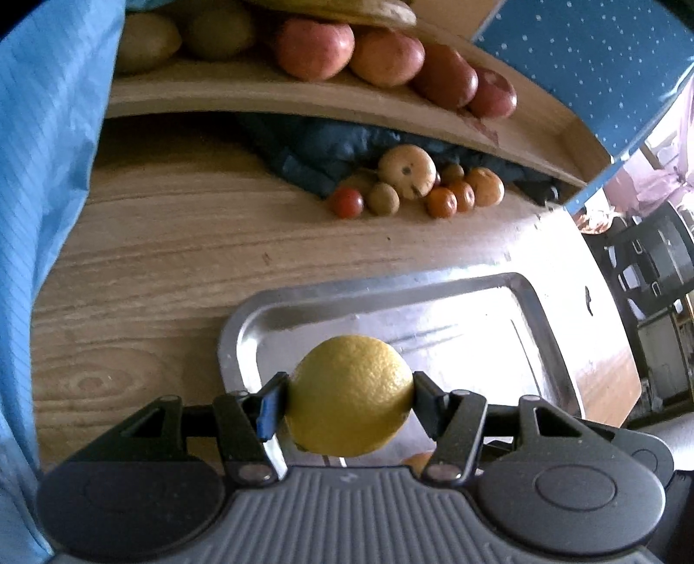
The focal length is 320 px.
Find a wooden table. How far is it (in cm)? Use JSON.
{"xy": [152, 260], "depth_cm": 17.6}
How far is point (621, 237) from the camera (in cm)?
122.4
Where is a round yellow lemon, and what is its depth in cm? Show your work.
Position in the image: (350, 395)
Edges: (288, 388), (412, 405)
Size in pixels = sqrt((412 - 288)**2 + (405 - 388)**2) = 125 px
True size ~ 4.9 cm
Depth = focal length * true size / size in pixels = 320 * 4.9 / 125 = 12.5 cm
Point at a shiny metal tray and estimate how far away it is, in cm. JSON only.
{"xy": [533, 303], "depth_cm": 29.1}
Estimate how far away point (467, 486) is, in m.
0.054
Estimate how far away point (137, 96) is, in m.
0.143
